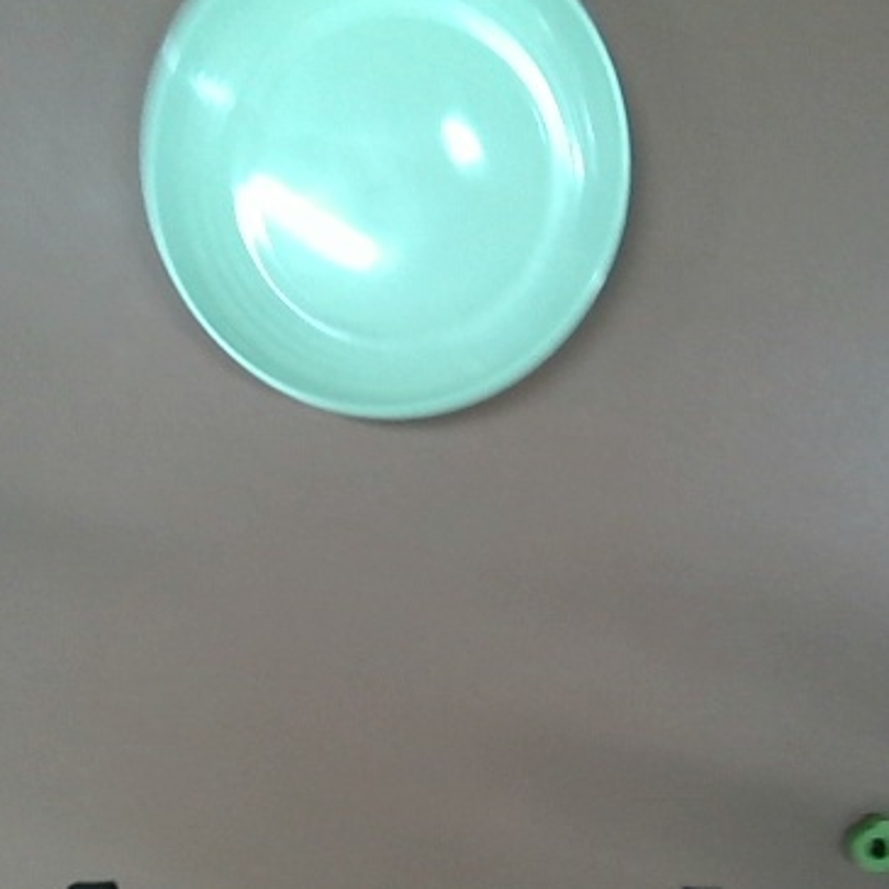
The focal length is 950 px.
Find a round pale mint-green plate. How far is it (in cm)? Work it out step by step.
Pixel: (388, 169)
Edge pixels: (147, 203), (627, 203)
Size in the image = 627 - 147 = 480 px
Actual size ≈ 19.7 cm
Distance = focal length · actual size / size in the image = 950 · 19.7 / 480 = 39.0 cm
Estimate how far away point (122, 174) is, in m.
0.411
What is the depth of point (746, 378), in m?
0.422
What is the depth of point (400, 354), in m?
0.413
